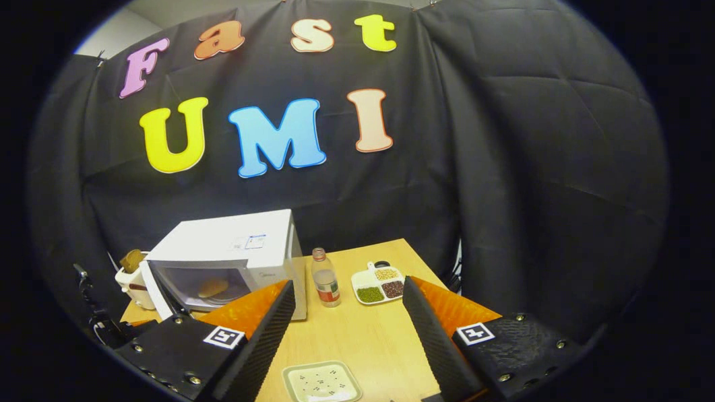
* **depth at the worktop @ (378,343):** 397 mm
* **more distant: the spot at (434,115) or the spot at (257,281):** The spot at (434,115)
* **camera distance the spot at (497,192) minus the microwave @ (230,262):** 276 mm
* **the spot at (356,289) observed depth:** 572 mm
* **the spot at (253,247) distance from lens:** 422 mm
